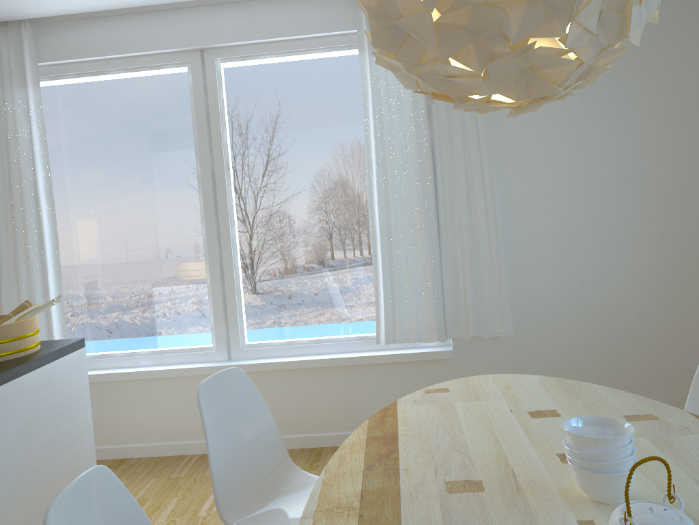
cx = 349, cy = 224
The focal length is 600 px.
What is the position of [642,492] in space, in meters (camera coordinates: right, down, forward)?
(0.66, 0.60, 1.36)

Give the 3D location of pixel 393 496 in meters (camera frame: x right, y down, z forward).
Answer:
(0.10, 0.65, 1.44)

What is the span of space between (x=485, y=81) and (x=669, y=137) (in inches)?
111

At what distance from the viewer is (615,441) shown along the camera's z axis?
1.29m

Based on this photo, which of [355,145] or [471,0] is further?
[355,145]

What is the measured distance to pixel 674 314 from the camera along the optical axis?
11.5 ft

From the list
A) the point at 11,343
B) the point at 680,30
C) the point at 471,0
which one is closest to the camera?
the point at 471,0

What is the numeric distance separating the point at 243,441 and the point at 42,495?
2.82 feet

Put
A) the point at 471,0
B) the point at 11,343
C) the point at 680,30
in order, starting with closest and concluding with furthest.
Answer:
the point at 471,0 < the point at 11,343 < the point at 680,30

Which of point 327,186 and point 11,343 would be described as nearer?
point 11,343

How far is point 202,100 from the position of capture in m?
3.70

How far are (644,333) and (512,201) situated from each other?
1.08 m

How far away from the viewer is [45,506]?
228 cm

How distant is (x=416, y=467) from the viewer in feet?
5.22

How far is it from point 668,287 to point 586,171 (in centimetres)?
82

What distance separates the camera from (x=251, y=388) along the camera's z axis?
2.17m

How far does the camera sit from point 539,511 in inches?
51.8

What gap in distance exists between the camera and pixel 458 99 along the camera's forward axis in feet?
4.09

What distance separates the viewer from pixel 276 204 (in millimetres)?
3721

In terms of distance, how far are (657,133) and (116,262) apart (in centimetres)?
334

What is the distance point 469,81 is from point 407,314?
8.05 ft

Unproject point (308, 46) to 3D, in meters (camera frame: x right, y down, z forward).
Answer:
(-0.25, -1.07, 3.64)
